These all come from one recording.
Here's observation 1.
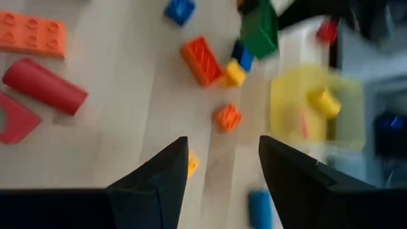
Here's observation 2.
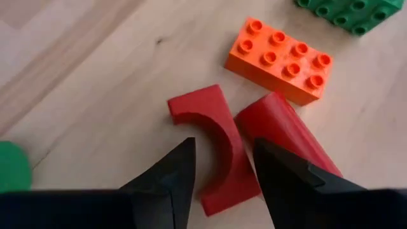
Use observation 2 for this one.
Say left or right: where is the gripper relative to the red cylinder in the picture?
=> Left.
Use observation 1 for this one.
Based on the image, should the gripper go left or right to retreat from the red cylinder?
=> Right.
